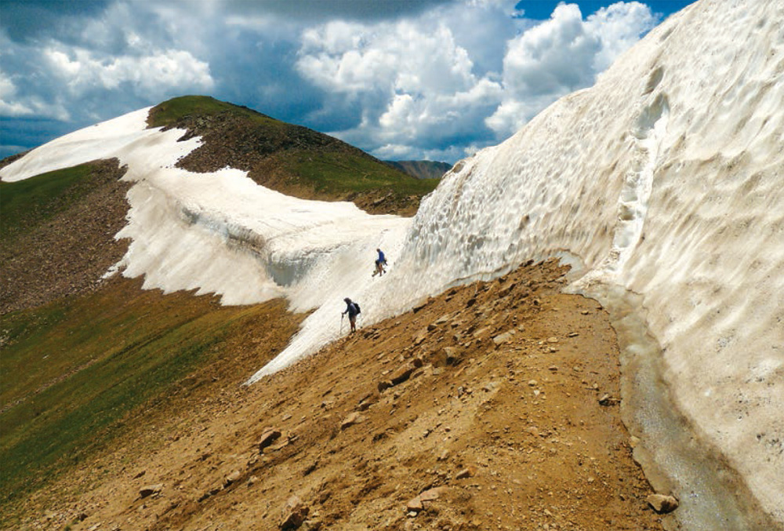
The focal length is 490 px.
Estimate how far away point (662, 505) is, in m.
5.105
